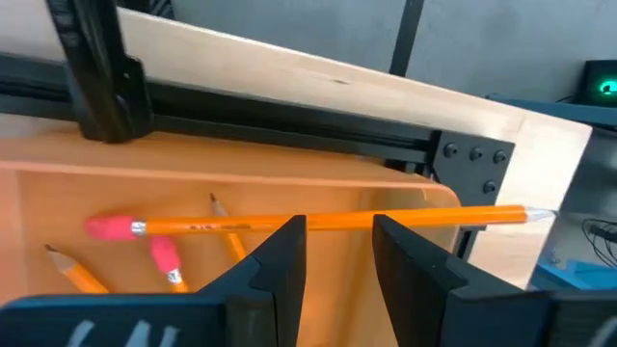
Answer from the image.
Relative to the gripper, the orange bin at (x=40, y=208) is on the left.
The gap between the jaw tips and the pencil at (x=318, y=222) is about 2.3 centimeters.
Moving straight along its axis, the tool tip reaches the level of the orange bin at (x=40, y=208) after 2.7 centimeters.
